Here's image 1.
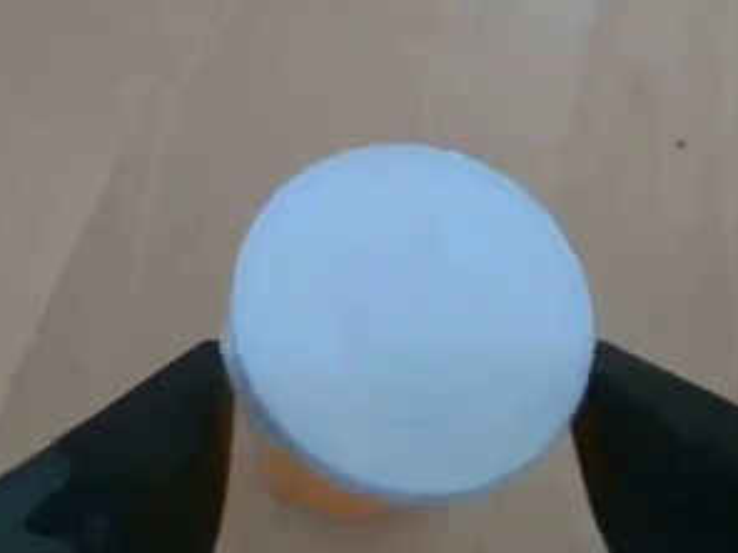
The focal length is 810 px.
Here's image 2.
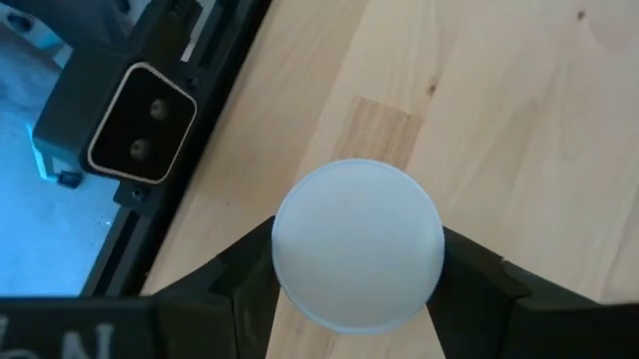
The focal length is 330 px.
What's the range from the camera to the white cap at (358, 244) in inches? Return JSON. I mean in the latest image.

{"estimate_in": 3.2}

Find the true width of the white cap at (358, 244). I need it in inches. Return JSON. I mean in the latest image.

{"estimate_in": 1.7}

